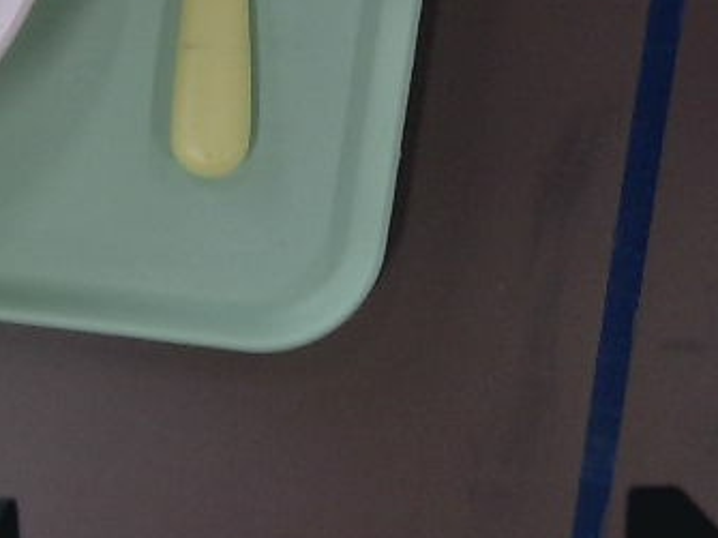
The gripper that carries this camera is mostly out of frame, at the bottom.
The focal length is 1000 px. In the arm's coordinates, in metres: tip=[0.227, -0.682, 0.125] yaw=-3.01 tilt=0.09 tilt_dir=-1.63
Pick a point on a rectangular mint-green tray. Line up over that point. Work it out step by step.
Rectangular mint-green tray: at (50, 211)
Going straight down, the gripper lands at: (280, 350)
Error right in the picture ≈ -0.065 m
Error up in the picture ≈ 0.042 m
Picture right, in the arm's axes = (cos(yaw), sin(yaw)) = (cos(-3.01), sin(-3.01)) = (-0.991, -0.131)
Picture up, in the arm's axes = (-sin(yaw), cos(yaw)) = (0.131, -0.991)
Move = error right × picture right + error up × picture up = -0.065 × (-0.991, -0.131) + 0.042 × (0.131, -0.991) = (0.070, -0.033) m
New position = tip + move = (0.227, -0.682) + (0.070, -0.033) = (0.297, -0.715) m
Distance to move = √(0.070² + (-0.033)²) = 0.077 m
Lined up to begin with (within 0.02 m)? 0.077 ≥ 0.02, so no
